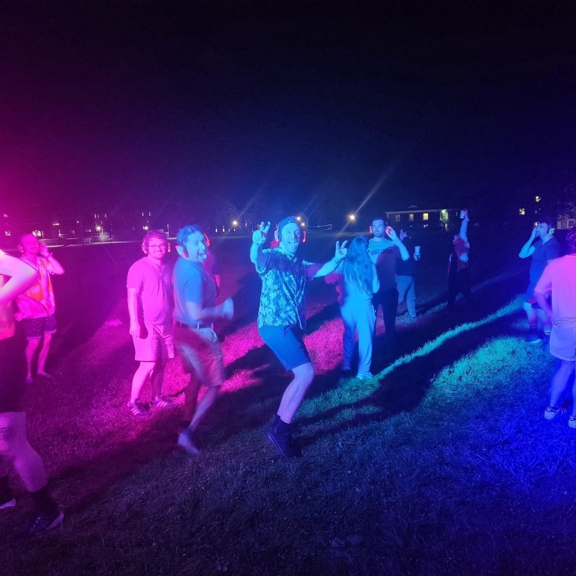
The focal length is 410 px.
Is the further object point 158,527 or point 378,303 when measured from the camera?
point 378,303

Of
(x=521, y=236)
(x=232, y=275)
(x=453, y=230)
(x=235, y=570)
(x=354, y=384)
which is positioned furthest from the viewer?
(x=453, y=230)

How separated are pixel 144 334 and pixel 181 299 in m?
1.17

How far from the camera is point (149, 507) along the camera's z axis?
10.8 ft

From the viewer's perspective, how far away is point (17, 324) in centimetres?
309

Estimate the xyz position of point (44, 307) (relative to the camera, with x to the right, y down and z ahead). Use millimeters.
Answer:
(-3546, 277, 5992)

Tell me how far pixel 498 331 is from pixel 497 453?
3741 mm

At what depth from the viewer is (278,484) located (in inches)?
138

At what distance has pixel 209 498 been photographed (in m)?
3.35

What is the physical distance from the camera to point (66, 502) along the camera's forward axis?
345 centimetres

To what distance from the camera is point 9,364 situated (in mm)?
2932

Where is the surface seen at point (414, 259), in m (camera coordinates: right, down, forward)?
(2.69, -0.60, 8.75)

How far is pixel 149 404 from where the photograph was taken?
5320 mm

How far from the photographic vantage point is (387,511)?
309 centimetres

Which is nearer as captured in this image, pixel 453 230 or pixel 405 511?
pixel 405 511

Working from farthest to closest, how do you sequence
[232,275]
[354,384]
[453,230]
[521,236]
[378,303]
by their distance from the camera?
1. [453,230]
2. [521,236]
3. [232,275]
4. [378,303]
5. [354,384]

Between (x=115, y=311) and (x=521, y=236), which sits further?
(x=521, y=236)

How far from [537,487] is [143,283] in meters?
4.23

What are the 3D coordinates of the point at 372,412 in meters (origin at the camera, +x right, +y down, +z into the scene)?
(0.97, 1.43, 4.70)

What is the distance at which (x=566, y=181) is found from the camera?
30.8 m

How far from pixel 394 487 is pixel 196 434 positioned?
2.11m

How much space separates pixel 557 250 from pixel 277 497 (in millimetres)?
5729

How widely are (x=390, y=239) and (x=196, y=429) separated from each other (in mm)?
4300
